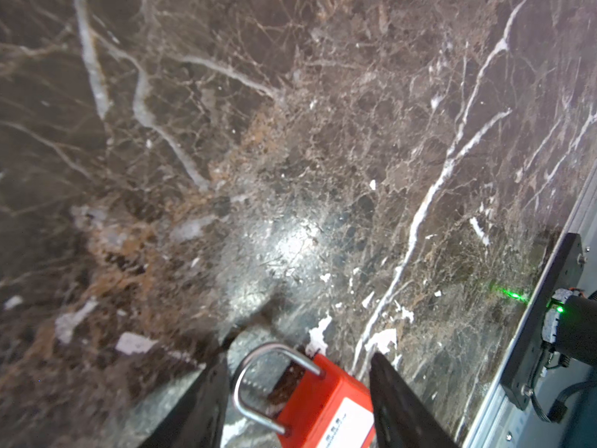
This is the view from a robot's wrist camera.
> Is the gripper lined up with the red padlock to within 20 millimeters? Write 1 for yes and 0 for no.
0
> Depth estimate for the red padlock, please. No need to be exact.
112 millimeters
